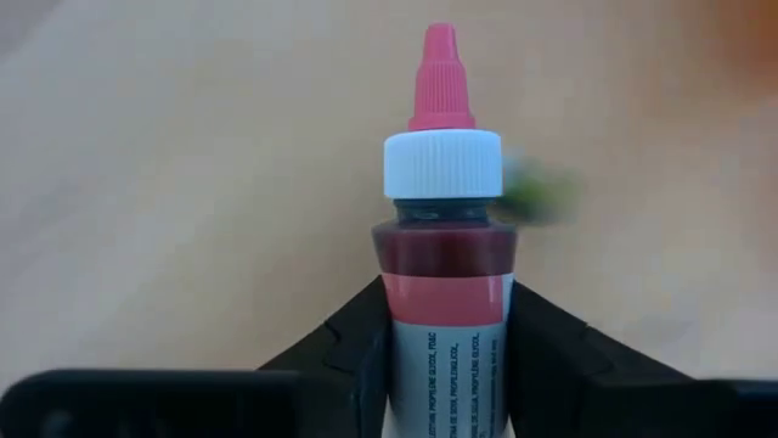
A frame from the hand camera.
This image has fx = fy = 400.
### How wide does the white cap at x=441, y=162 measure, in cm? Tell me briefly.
A grasp on the white cap at x=441, y=162 requires a jaw opening of about 1.4 cm.

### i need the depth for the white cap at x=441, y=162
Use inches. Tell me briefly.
Measured from the camera, the white cap at x=441, y=162 is 3.2 in away.

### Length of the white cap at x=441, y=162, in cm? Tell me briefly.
Physically, the white cap at x=441, y=162 is about 2.6 cm in length.

